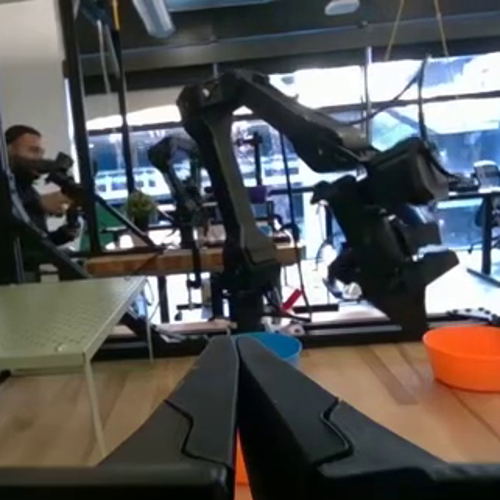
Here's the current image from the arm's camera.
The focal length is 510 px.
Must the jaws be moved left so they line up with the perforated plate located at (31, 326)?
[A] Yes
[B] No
[A]
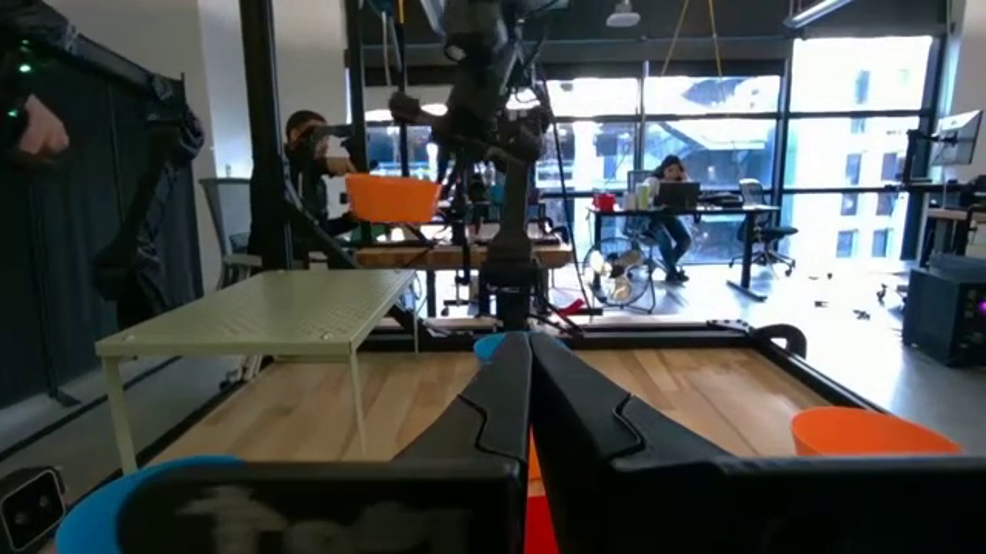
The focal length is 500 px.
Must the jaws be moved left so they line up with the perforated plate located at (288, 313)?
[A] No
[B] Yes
[B]
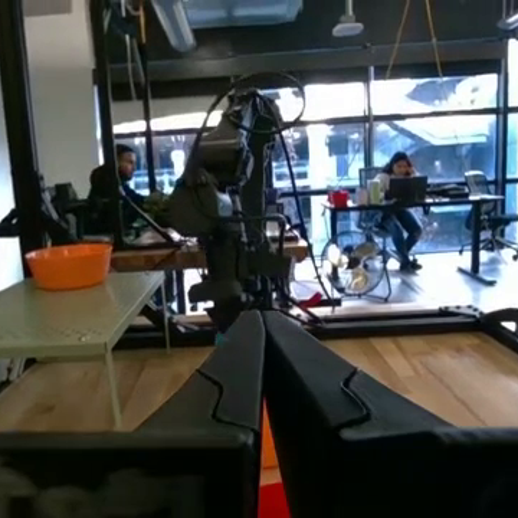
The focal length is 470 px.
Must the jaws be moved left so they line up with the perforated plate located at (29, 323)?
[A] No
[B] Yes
[B]
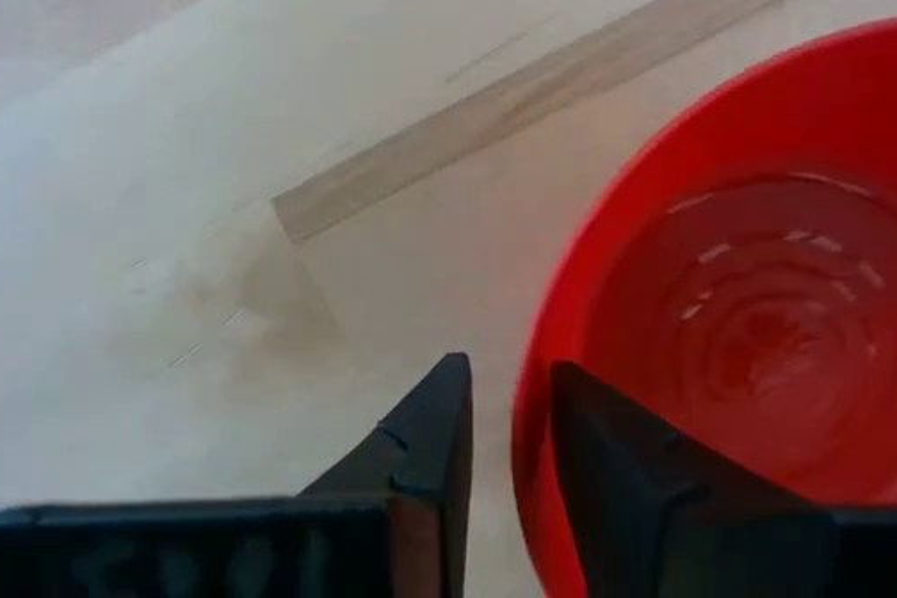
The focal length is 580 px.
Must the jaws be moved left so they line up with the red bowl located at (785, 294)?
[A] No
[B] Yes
[A]
